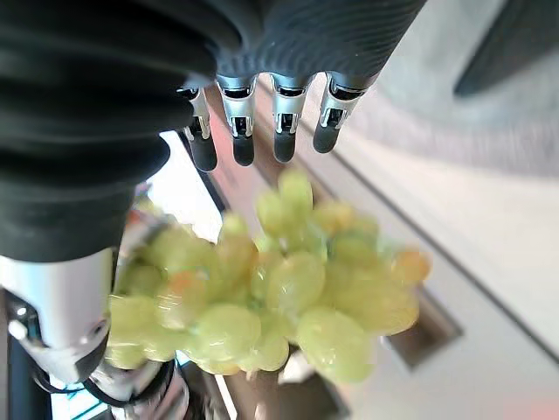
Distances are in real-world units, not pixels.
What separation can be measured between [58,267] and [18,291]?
2.2 cm

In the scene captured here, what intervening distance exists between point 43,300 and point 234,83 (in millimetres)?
101

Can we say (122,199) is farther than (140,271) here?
No

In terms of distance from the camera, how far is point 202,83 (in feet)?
0.220

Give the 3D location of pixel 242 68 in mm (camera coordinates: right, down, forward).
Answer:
(-7, -46, 82)

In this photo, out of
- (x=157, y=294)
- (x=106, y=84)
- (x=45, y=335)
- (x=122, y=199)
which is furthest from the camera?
(x=157, y=294)

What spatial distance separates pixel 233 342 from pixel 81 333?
56 millimetres

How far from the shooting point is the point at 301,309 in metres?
0.101

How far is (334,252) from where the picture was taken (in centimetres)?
10.3

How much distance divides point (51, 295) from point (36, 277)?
0.48 inches

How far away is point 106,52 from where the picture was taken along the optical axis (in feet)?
0.132

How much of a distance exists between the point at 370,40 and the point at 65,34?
2.70 inches

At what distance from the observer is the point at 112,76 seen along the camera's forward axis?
4.5 cm

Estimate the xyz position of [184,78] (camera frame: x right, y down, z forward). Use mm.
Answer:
(-17, -31, 60)

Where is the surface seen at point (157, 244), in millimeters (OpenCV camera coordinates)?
(-55, 10, 142)

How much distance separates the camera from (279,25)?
63 millimetres

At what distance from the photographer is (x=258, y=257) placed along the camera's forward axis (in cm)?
10.7

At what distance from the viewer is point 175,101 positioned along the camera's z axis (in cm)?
6.4

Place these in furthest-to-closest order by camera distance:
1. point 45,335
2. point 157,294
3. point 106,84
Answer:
point 157,294 → point 45,335 → point 106,84

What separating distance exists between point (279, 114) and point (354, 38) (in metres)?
0.098

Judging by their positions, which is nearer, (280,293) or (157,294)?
(280,293)

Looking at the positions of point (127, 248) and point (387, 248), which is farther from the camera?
point (127, 248)

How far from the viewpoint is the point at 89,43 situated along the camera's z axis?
0.037 meters
